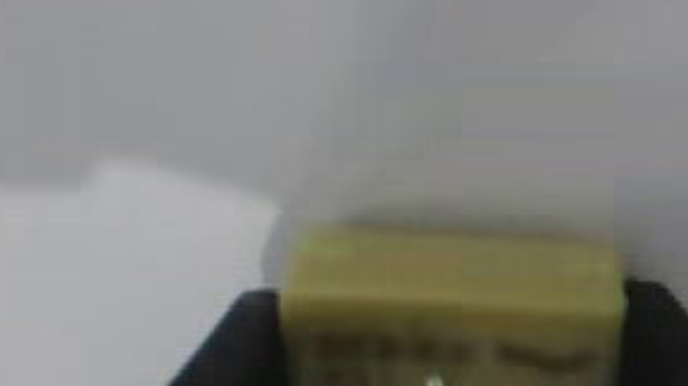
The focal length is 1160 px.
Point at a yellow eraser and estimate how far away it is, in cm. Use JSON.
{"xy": [443, 353], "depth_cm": 10.6}
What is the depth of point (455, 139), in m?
0.11
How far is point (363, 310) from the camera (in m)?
0.11
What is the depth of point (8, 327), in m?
0.12
